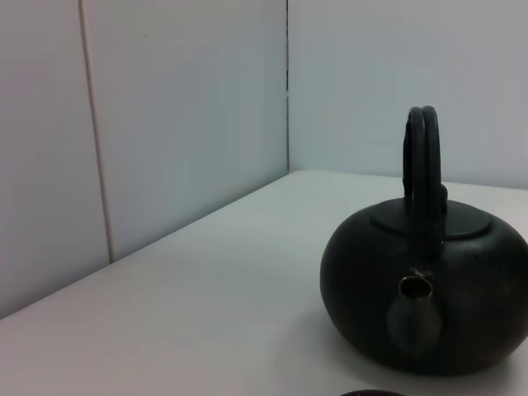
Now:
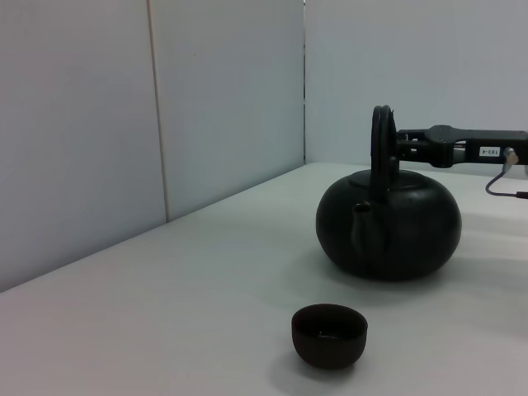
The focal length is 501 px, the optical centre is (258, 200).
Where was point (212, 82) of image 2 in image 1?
[170, 73]
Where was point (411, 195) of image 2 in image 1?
[473, 247]
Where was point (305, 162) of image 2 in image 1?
[289, 169]
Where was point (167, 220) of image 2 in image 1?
[111, 260]
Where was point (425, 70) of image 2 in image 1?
[435, 59]
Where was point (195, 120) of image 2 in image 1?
[147, 123]
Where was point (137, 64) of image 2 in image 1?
[57, 46]
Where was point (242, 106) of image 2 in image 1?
[211, 104]
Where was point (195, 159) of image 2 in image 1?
[148, 175]
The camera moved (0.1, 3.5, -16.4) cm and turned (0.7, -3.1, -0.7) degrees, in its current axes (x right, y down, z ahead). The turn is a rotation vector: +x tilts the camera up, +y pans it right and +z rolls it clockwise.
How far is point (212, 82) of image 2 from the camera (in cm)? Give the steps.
Same point in image 1: (170, 73)
Lens distortion: small
With the camera's turn undone = (170, 73) rotated by (-0.7, 3.1, 0.7) degrees = (199, 80)
Disparity in x = 199 - 212 = -13 px
Pixels from centre = 199 - 258 = -59 px
Depth = (focal length * move right - pixels from centre * move ahead) / disparity = (501 * 0.1 - (-59) * (-16.4)) / (-13) = (50.1 - 967.6) / (-13) = -917.5 / (-13) = 70.6 cm
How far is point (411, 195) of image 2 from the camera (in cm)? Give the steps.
Same point in image 1: (473, 247)
Lens distortion: small
With the camera's turn undone = (473, 247) rotated by (-0.7, 3.1, 0.7) degrees = (506, 257)
Disparity in x = 506 - 411 = 95 px
Pixels from centre = 506 - 258 = 248 px
Depth = (focal length * move right - pixels from centre * move ahead) / disparity = (501 * 0.1 - 248 * (-16.4)) / 95 = (50.1 - (-4067.2)) / 95 = 4117.3 / 95 = 43.3 cm
